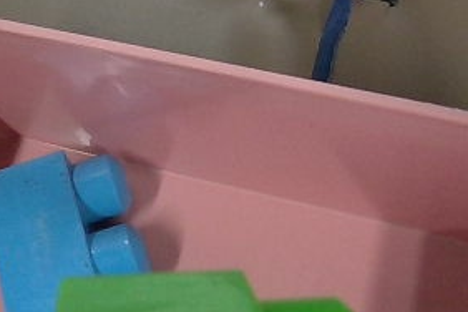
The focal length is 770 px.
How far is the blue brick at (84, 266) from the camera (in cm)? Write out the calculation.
True span ≈ 5.8 cm
Opposite edges: (1, 284), (145, 253)
Apparent span = √((145 − 1)² + (284 − 253)²) = 147 px
Depth = focal length × true span / apparent span = 770 × 5.8 / 147 = 30.4 cm
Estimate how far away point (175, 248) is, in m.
0.330
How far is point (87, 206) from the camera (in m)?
0.317
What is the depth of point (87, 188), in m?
0.316
